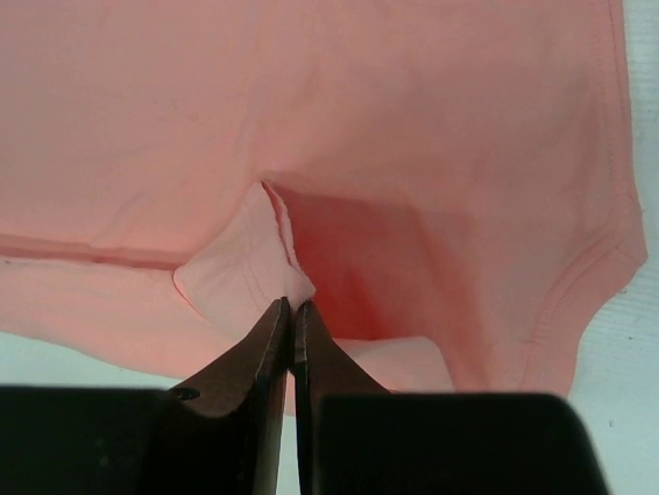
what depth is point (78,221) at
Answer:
about 37.3 centimeters
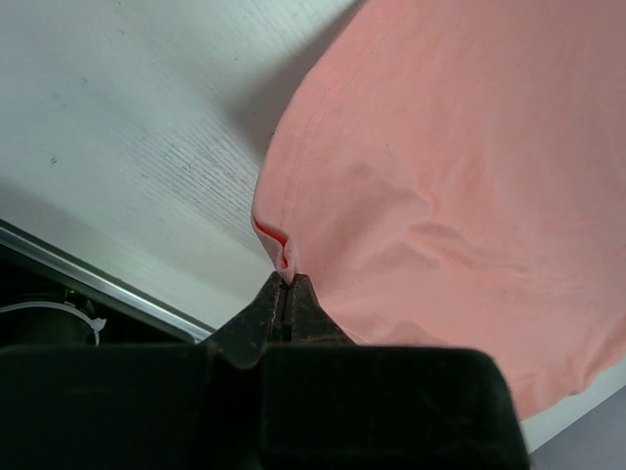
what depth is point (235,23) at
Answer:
about 19.6 centimeters
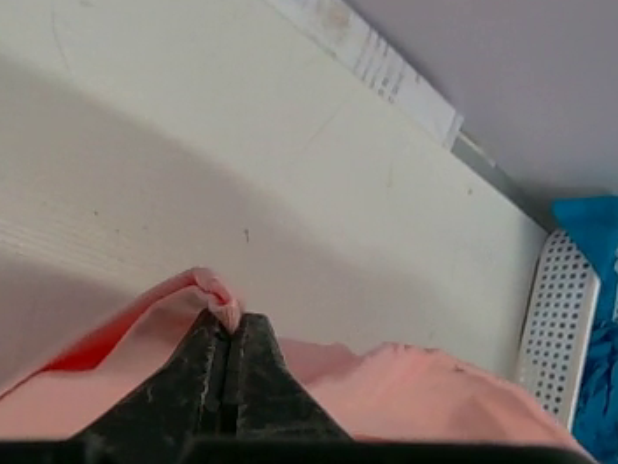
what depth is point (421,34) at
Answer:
about 60.7 centimeters
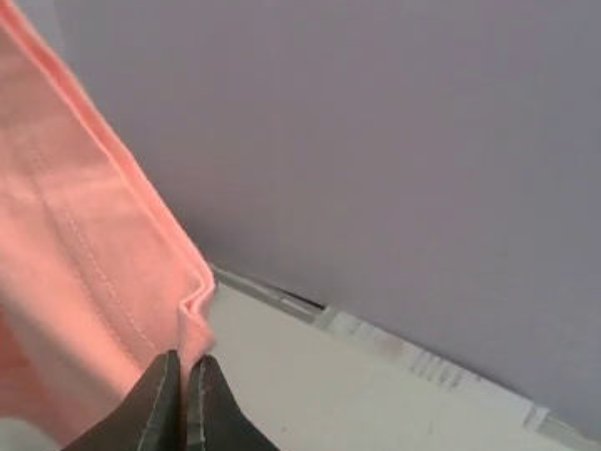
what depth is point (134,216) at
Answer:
about 18.0 centimeters
